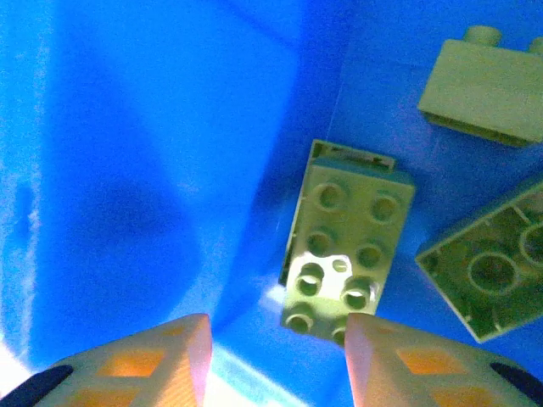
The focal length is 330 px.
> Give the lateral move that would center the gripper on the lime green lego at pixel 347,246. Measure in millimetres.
Right: 23 millimetres
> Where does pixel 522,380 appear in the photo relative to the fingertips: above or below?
Below
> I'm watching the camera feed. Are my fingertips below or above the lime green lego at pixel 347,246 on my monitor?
Below
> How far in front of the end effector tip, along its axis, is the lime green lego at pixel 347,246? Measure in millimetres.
24 millimetres
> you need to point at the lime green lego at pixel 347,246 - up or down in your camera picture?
Up
